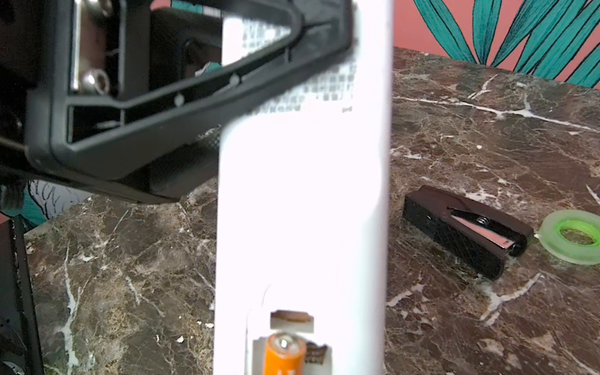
1. So which is further, the point at (375, 284) or the point at (57, 369)?
point at (57, 369)
2. Need the camera-distance difference: the point at (585, 120) minus the point at (557, 367). Give it in cm. Digits only.
20.2
3. How much more distant than the point at (452, 326) is the point at (526, 74) in cm? Digits only.
30.6
4. From the camera's point of view, how much farther is the point at (563, 23) than the black stapler at (459, 232) in cm? Digits only.
21.3
5. How far is the black stapler at (459, 232) from the point at (375, 284) in cm? Digits only.
26.7
